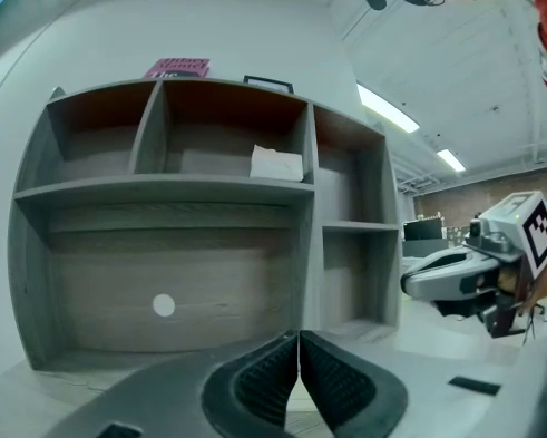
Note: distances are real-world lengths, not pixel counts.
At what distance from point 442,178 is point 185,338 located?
181.80 inches

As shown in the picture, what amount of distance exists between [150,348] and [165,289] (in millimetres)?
153

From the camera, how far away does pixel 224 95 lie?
12.70 inches

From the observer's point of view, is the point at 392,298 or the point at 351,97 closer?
the point at 392,298

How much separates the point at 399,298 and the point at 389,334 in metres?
0.100

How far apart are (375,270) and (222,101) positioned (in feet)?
1.915

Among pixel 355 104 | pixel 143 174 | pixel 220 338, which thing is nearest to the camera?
pixel 143 174

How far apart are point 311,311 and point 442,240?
2179 mm

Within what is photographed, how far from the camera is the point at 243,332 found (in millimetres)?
343

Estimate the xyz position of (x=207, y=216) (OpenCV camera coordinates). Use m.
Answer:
(-0.142, -0.007, 0.358)

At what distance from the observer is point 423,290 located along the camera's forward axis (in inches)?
4.23

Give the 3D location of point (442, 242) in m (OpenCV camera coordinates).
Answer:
(1.956, 0.202, 1.375)

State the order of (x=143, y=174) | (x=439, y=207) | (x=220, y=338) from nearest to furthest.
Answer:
1. (x=143, y=174)
2. (x=220, y=338)
3. (x=439, y=207)

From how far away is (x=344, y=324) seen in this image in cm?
39.4

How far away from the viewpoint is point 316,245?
11.42 inches

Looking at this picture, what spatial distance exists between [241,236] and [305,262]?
15.9 centimetres

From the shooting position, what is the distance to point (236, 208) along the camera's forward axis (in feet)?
1.232

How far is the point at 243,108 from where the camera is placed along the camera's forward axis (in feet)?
1.198

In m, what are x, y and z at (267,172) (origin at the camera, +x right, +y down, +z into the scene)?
(-0.010, -0.080, 0.288)

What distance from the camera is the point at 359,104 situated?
601 mm

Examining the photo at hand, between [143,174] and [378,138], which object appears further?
[378,138]

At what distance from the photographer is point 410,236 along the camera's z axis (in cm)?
175.7

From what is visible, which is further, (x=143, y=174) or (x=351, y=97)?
(x=351, y=97)
